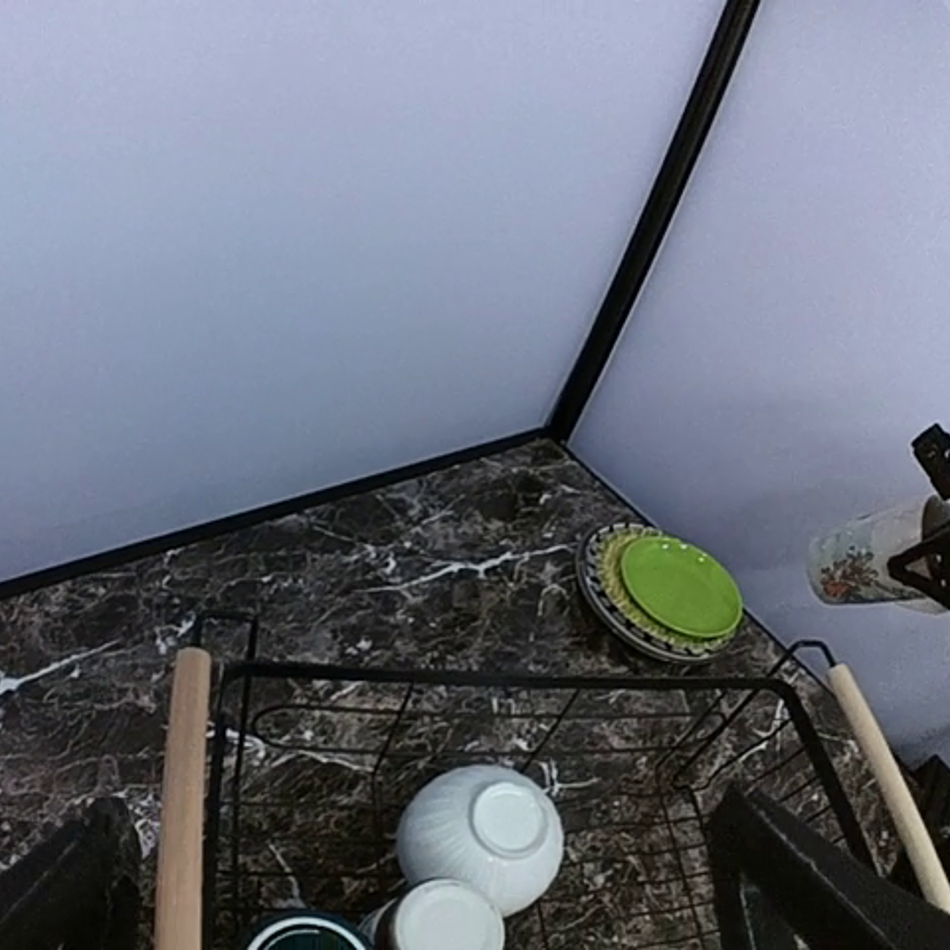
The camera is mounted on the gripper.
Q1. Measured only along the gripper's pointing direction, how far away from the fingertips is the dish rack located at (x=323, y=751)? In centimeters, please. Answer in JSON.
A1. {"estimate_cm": 30.6}

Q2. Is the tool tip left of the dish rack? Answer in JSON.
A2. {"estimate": false}

